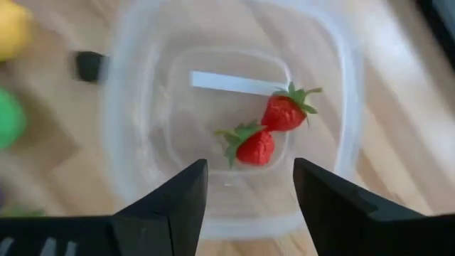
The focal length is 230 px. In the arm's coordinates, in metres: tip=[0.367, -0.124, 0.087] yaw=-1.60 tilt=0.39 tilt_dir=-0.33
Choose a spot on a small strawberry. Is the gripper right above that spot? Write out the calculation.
Small strawberry: at (250, 139)
Where the gripper would land: (231, 153)
Gap right in the image ≈ 0.014 m
Gap up in the image ≈ 0.011 m
Image right, in the arm's axes = (cos(yaw), sin(yaw)) = (cos(-1.60), sin(-1.60)) = (-0.029, -1.000)
Image up, in the arm's axes = (-sin(yaw), cos(yaw)) = (1.000, -0.029)
Move = gap right × image right + gap up × image up = 0.014 × (-0.029, -1.000) + 0.011 × (1.000, -0.029) = (0.011, -0.014) m
New position = tip + move = (0.367, -0.124) + (0.011, -0.014) = (0.378, -0.138) m
Length of the move = √(0.011² + (-0.014)²) = 0.018 m
Lined up (within 0.02 m)? 0.018 < 0.02, so yes
